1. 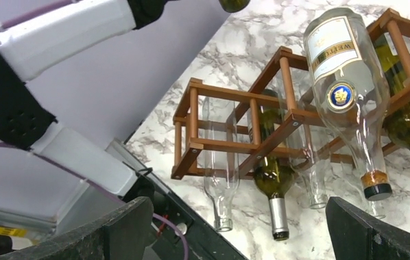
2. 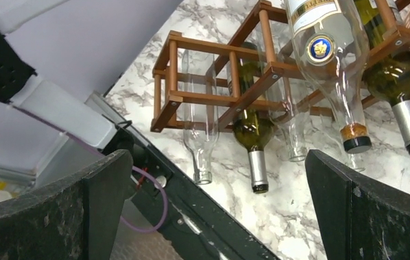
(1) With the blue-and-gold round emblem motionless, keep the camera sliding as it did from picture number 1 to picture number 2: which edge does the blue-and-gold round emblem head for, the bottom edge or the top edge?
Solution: The top edge.
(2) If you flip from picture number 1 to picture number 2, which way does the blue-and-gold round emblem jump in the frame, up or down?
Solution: Up.
